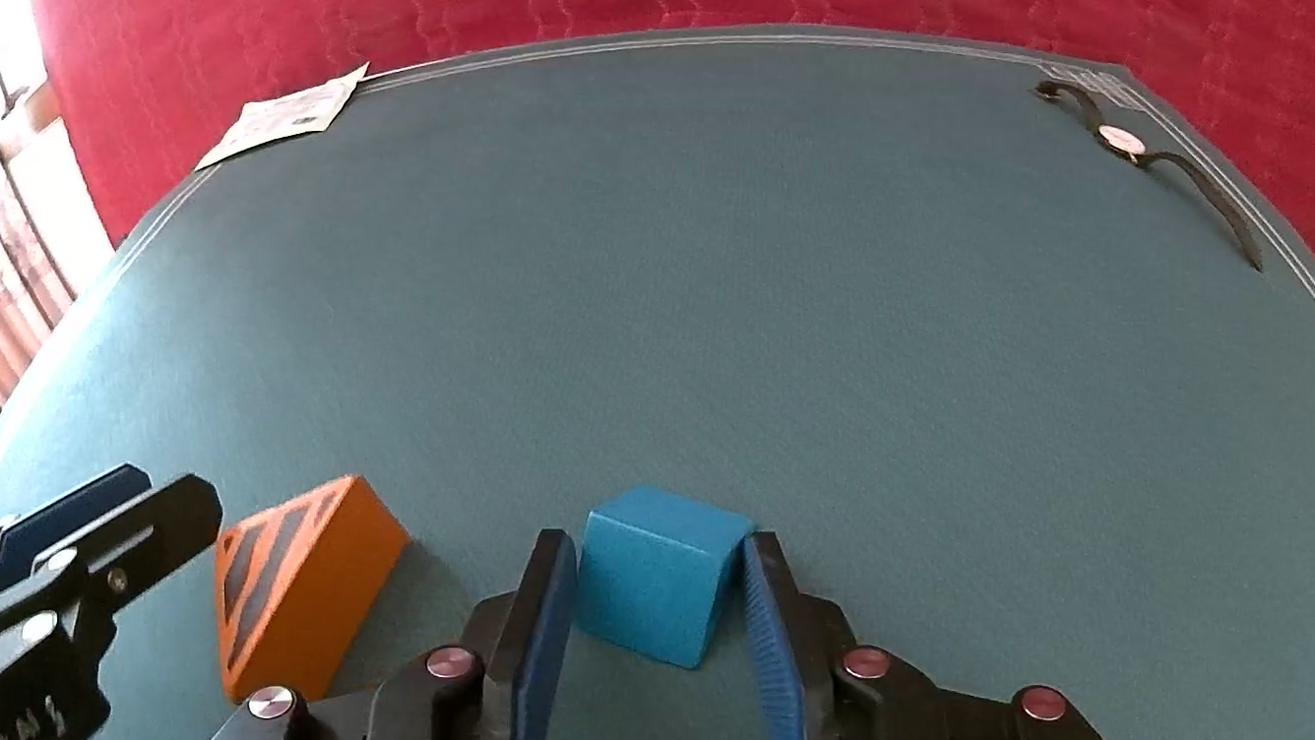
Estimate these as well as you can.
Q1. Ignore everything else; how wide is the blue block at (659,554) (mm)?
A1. Roughly 30 mm

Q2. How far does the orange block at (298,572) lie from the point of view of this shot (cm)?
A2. Roughly 11 cm

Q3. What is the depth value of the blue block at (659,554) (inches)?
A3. Roughly 5 in

